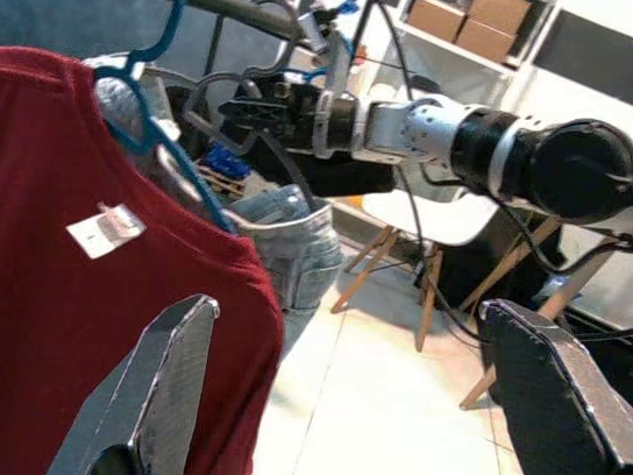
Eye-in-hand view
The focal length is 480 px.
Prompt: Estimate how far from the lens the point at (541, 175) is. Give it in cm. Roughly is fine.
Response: I'd estimate 31 cm.

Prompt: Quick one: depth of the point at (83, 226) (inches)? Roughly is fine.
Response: It's roughly 13 in from the lens.

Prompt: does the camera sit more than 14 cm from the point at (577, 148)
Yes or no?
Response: yes

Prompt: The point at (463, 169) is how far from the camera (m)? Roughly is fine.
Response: Depth: 0.36 m.

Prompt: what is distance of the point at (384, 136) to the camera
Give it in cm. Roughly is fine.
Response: Roughly 40 cm.

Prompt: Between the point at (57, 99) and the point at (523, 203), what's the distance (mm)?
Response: ~332 mm

